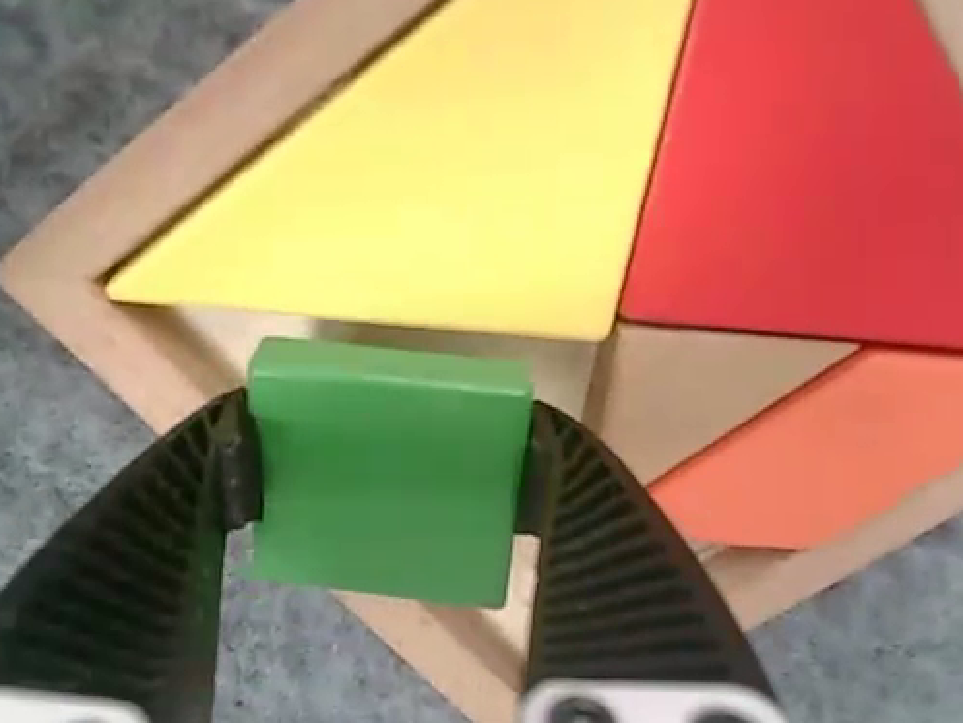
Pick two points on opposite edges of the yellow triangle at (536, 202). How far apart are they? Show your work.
Actual size ~ 4.7 cm
Opposite edges: (402, 39), (616, 300)
Apparent size = sqrt((616 - 402)**2 + (300 - 39)**2) = 338 px
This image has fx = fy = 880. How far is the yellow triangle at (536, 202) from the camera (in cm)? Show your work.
Distance from the camera = focal length * actual size / apparent size = 880 * 4.7 / 338 = 12.2 cm
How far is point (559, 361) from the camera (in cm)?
13.6
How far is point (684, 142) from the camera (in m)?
0.115
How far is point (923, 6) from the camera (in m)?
0.109
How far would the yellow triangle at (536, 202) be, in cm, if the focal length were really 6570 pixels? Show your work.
Distance from the camera = focal length * actual size / apparent size = 6570 * 4.7 / 338 = 91.4 cm
